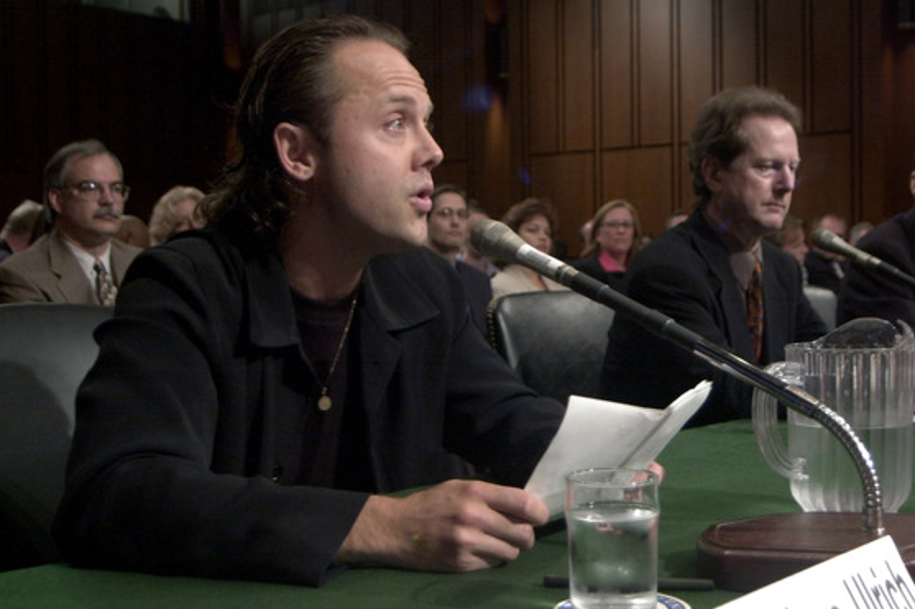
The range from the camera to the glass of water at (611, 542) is 127 centimeters.
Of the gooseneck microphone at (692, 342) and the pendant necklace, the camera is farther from the pendant necklace.
